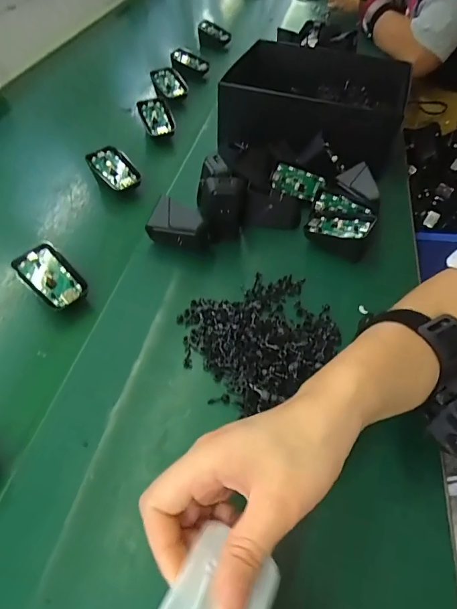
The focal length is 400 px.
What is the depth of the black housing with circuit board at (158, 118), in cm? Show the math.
Edges: (148, 99), (166, 137)
Actual span ≈ 6.1 cm
Apparent span = √((166 - 148)² + (137 - 99)²) = 42 px
Distance from the camera = focal length × actual span / apparent span = 400 × 6.1 / 42 = 58.1 cm
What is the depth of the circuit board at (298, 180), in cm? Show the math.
Edges: (274, 170), (323, 187)
Actual span ≈ 6.1 cm
Apparent span = √((323 - 274)² + (187 - 170)²) = 52 px
Distance from the camera = focal length × actual span / apparent span = 400 × 6.1 / 52 = 46.9 cm
